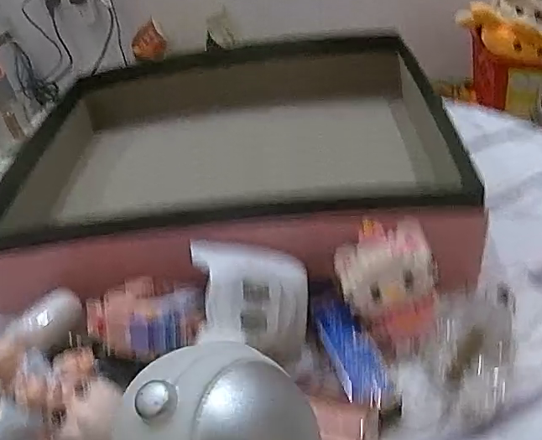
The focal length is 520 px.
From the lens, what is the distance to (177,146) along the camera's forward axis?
40.2cm

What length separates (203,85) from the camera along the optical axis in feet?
1.432

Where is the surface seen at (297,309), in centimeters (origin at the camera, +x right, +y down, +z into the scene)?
(1.1, 3.8, 22.0)

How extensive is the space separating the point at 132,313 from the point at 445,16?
112.4 cm

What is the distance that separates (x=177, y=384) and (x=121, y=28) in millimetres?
1283

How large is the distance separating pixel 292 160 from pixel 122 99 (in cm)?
17.9

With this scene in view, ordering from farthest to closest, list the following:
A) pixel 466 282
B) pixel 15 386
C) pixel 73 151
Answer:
pixel 73 151 → pixel 466 282 → pixel 15 386

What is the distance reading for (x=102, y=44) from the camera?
1.229 meters

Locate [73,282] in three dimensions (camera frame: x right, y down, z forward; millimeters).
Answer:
(-107, 32, 265)

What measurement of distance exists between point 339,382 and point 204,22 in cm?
113.2

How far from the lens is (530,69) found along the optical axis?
89.3 cm

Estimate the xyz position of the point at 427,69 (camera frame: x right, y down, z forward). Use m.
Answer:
(0.380, -0.374, 1.182)

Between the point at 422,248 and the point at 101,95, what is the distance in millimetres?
332

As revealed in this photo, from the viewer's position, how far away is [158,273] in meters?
0.258

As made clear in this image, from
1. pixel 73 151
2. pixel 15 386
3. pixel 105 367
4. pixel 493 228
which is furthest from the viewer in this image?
pixel 73 151

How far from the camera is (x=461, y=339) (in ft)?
0.686

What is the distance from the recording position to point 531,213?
29.2cm

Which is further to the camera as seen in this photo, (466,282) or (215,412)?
(466,282)

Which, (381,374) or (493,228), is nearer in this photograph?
(381,374)

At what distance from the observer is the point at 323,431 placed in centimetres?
16.0

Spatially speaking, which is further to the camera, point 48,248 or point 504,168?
point 504,168

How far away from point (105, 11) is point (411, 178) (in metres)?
1.090

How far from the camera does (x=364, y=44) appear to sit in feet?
1.349
